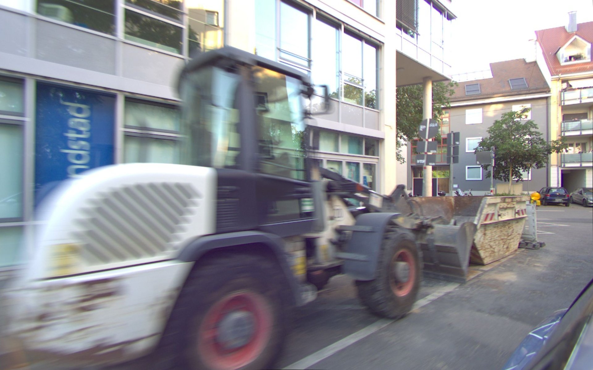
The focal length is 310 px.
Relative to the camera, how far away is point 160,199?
6.67 feet

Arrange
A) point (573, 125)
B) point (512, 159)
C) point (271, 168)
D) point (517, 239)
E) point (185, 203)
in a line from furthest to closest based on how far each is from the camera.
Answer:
point (573, 125), point (512, 159), point (517, 239), point (271, 168), point (185, 203)

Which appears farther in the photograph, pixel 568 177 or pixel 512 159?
pixel 568 177

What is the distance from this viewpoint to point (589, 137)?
2940cm

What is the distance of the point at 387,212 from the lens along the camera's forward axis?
12.7 feet

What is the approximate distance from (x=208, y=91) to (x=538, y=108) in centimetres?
3725

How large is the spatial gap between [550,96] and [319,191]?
119ft

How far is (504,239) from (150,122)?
22.8 feet

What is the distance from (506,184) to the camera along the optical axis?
1117 inches

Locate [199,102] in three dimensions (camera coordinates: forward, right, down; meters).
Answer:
(3.17, -0.96, -0.79)

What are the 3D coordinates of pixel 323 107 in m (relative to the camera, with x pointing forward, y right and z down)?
(2.96, 0.30, -0.69)

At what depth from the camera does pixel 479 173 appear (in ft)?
106

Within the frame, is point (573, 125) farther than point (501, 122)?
Yes

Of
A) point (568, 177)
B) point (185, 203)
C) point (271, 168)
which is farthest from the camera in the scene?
point (568, 177)

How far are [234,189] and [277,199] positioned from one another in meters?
0.42

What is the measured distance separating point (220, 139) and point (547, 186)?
31920mm

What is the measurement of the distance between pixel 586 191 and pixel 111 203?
1334 inches

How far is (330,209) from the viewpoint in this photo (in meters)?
3.65

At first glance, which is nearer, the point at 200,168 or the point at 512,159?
the point at 200,168

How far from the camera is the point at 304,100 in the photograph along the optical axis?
3089 millimetres

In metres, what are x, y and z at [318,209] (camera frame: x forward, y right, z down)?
(3.74, 0.32, 0.33)

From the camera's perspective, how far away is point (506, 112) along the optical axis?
26.7m

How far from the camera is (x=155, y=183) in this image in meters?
2.03
